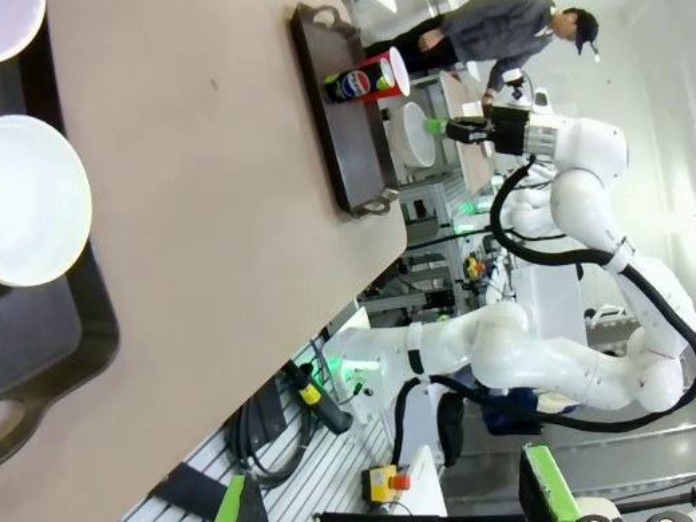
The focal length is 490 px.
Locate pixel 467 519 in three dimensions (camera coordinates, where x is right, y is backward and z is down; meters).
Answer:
(0.173, -0.624, 0.377)

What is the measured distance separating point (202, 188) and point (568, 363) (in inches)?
26.42

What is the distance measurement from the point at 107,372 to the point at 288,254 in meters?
0.326

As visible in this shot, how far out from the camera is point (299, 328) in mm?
640

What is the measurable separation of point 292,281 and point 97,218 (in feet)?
1.020

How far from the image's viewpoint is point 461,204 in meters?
2.484

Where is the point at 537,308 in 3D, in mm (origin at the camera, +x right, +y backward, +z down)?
(923, -2239, 226)

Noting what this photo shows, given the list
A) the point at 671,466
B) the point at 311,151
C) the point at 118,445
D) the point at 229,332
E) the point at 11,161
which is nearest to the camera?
the point at 11,161

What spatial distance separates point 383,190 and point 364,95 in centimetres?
22.8

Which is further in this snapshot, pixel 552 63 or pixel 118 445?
pixel 552 63

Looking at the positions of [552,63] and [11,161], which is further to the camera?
[552,63]

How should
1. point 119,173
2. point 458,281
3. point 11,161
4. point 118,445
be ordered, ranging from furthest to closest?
point 458,281 → point 119,173 → point 118,445 → point 11,161

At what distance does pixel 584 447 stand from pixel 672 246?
2.115 metres

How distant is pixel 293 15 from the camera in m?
0.759

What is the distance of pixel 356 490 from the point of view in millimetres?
987

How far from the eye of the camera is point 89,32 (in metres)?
0.376

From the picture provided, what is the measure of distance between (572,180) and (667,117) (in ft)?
12.957

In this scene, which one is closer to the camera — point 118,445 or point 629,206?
point 118,445

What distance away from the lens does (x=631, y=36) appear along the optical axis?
361.7cm

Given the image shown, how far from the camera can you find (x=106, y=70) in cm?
39.6

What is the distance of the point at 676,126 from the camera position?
345.8 cm

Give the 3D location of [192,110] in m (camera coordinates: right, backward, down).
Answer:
(-0.174, -0.505, -0.168)

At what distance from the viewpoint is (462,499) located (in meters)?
3.465
